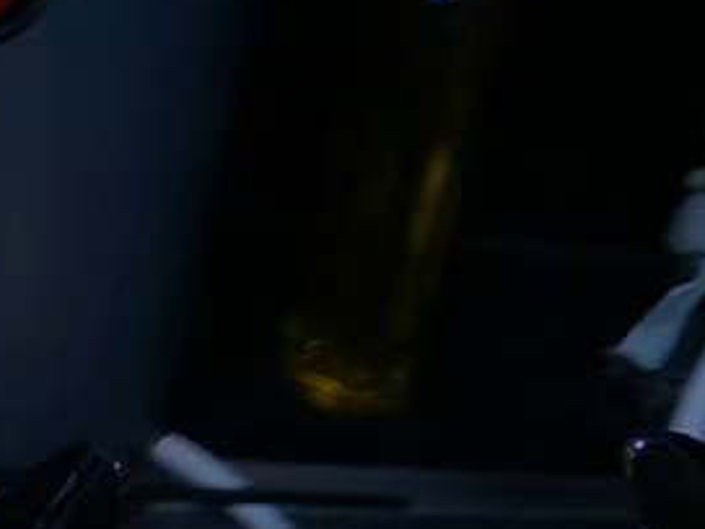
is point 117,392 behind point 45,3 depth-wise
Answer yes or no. yes
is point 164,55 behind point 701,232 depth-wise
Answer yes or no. no
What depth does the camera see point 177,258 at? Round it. 34 centimetres
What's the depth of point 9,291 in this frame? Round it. 32 centimetres
